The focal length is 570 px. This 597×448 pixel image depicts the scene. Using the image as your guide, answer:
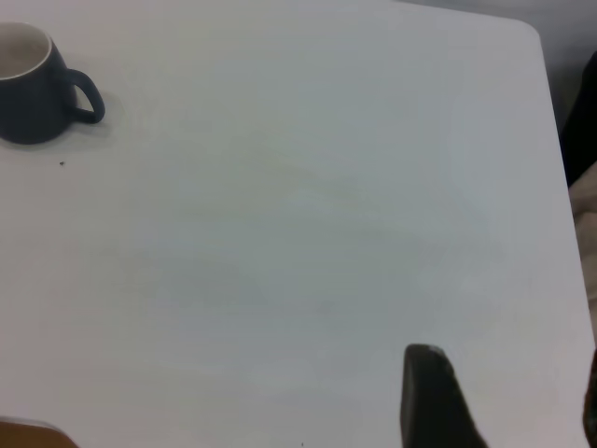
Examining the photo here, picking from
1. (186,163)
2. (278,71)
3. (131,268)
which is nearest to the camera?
(131,268)

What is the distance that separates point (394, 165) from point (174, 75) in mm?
260

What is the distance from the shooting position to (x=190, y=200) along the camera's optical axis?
1.806 feet

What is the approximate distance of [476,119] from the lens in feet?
2.10

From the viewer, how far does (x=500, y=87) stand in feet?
2.20

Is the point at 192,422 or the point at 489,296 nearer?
the point at 192,422

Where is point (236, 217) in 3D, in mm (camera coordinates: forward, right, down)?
(546, -55, -11)

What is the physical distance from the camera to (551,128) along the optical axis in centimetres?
64.7

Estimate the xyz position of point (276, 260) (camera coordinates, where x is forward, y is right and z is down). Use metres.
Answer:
(0.527, -0.016, 0.030)

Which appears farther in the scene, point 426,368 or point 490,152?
point 490,152

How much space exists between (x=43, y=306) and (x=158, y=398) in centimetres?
12.7

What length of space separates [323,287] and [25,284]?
0.847ft

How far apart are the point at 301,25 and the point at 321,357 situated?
1.354 ft

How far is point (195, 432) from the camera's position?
444mm

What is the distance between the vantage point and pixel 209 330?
48.6 cm

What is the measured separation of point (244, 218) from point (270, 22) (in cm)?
27.9

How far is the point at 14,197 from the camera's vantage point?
1.748 feet

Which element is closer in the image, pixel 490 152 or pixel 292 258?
pixel 292 258

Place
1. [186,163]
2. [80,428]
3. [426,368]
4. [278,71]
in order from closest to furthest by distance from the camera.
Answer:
[426,368]
[80,428]
[186,163]
[278,71]

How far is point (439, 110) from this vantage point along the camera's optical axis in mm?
643

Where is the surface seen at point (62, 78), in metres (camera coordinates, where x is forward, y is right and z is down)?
(0.521, -0.210, -0.137)

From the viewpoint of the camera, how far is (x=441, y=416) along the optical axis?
0.09 metres

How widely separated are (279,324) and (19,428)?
21.6 cm
